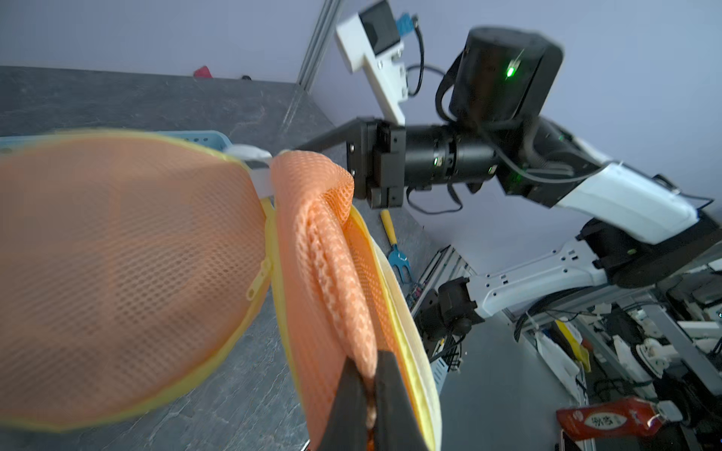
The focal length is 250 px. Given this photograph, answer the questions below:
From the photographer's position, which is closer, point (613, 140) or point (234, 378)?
point (234, 378)

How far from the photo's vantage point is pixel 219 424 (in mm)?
309

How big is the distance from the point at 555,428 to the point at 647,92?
2.357 ft

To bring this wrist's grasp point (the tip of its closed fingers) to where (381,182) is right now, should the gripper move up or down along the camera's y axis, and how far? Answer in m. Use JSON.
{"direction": "up", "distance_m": 0.079}

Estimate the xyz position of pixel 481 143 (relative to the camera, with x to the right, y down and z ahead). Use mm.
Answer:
(102, -64, 219)

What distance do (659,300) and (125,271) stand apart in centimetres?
88.0

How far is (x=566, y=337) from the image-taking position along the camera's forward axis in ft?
2.678

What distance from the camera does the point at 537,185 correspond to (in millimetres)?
219

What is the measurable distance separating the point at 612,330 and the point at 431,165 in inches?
54.81

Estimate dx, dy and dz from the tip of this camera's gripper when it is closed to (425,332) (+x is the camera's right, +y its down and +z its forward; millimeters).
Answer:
(129, 166, 436)

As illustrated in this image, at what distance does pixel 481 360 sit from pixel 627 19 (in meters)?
0.703

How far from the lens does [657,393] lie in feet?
3.056

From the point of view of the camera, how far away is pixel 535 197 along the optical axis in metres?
0.229

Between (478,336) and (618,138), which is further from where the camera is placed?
(478,336)

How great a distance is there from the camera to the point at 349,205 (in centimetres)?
12.1

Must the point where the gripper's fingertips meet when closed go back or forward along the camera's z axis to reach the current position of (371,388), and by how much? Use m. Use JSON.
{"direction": "back", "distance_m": 0.023}

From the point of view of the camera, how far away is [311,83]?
865 mm

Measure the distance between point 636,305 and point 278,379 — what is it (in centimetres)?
76.6

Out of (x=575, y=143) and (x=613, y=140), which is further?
(x=613, y=140)

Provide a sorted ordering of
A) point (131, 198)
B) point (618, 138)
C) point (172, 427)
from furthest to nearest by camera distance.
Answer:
point (618, 138) → point (172, 427) → point (131, 198)

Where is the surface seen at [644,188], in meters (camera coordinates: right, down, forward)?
(0.279, -0.032, 0.252)

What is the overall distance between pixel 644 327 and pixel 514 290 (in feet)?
3.230

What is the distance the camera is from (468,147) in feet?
0.714

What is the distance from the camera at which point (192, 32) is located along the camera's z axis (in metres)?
0.552

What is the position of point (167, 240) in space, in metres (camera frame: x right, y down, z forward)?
(-0.115, 0.010, 0.147)

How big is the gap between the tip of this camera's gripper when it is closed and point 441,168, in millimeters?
172

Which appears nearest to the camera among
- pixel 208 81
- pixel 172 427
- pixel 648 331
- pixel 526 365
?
pixel 172 427
